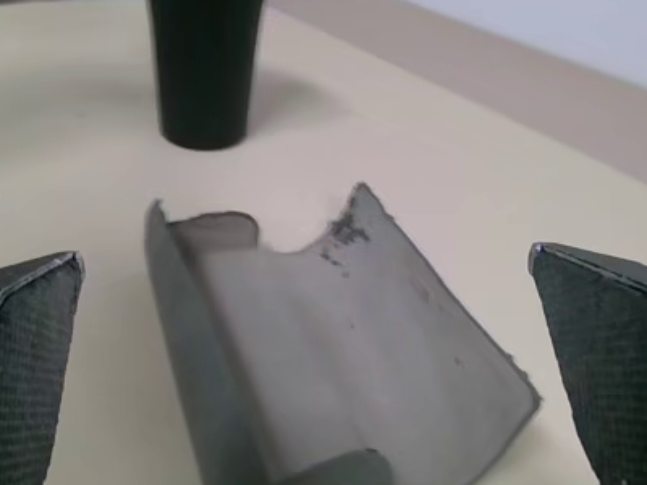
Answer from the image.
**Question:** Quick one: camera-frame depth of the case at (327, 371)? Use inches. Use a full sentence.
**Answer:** The camera sees the case at (327, 371) at a depth of 10.4 in.

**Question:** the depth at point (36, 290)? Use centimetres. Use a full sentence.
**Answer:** Point (36, 290) lies at roughly 7.8 cm from the camera.

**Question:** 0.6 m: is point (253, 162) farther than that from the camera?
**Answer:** Nope

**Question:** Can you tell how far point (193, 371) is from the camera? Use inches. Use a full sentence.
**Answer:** From the lens, point (193, 371) is about 9.0 in away.

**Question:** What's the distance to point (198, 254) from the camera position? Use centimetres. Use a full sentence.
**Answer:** In camera coordinates, point (198, 254) has a depth of 31.2 cm.

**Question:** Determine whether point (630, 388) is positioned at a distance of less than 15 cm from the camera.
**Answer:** Yep

